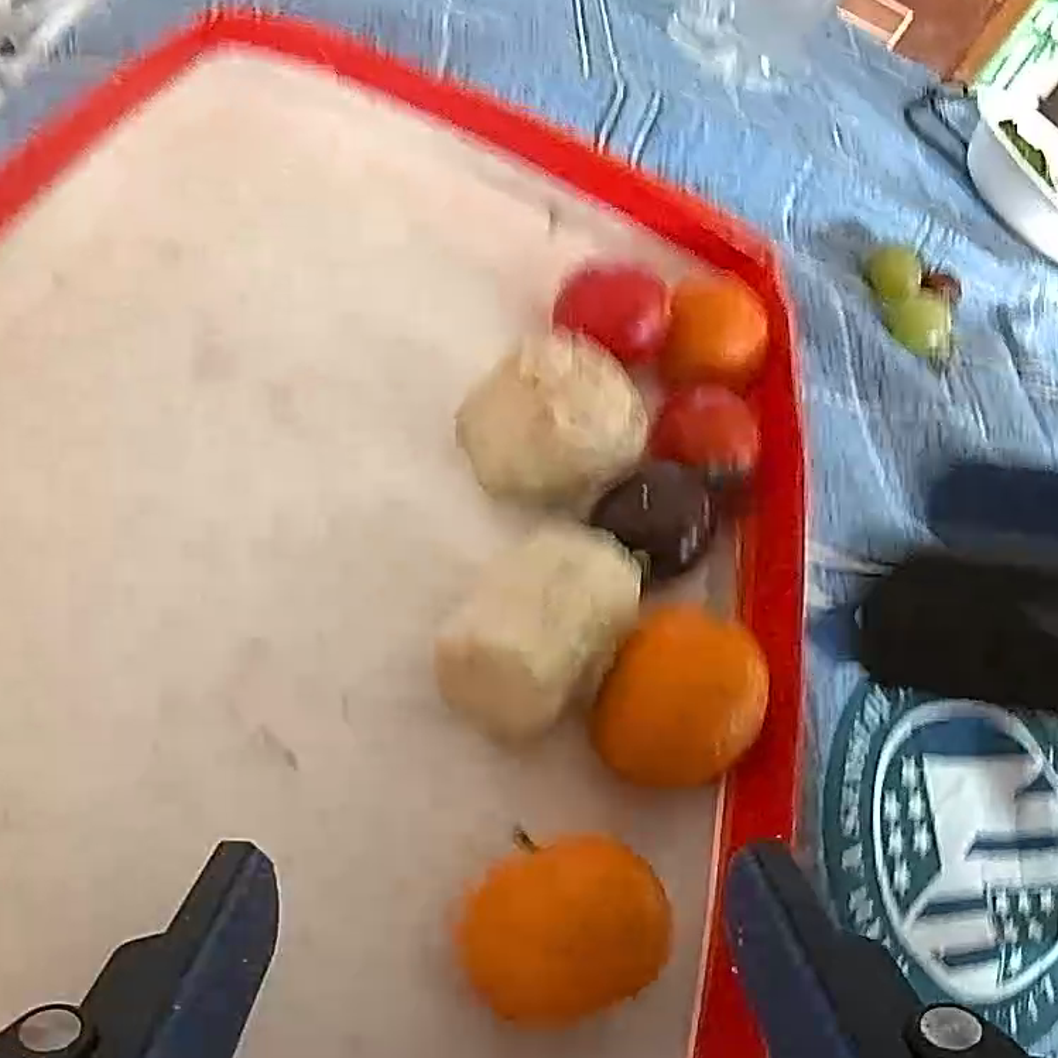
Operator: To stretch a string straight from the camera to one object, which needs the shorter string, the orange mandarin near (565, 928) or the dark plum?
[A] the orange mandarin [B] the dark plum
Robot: A
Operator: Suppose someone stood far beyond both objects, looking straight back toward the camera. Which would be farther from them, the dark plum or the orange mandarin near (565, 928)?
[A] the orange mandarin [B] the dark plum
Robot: A
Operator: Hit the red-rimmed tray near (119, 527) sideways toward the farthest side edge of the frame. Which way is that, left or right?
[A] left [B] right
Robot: B
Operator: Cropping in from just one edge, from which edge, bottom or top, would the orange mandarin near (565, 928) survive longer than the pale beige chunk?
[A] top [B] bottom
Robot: A
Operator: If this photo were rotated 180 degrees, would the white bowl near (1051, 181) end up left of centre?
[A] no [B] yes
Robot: B
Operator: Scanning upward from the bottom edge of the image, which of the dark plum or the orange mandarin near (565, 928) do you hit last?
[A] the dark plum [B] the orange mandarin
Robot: A
